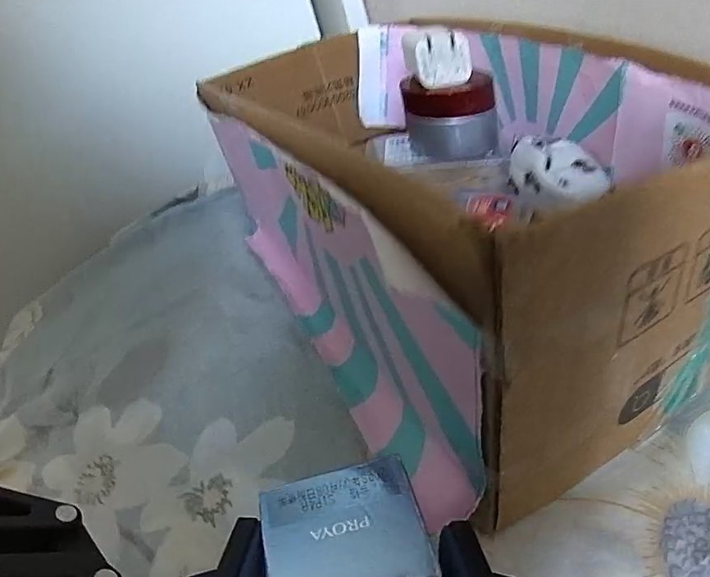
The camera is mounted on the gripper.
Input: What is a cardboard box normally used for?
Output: Storing or shipping things
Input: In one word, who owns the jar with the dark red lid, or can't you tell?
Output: Unknown
Input: Which object has the greater depth, the red-capped jar @ (449, 110) or the small blue PROYA box @ (346, 550)? Reply in plain English.
Output: For the red-capped jar @ (449, 110) versus the small blue PROYA box @ (346, 550), the deeper object is the red-capped jar.
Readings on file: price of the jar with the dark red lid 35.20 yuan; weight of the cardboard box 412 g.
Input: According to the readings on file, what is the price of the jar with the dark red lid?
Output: The price of the jar with the dark red lid is 35.20 yuan.
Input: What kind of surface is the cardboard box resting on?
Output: It is resting on a surface covered with a floral-patterned cloth.
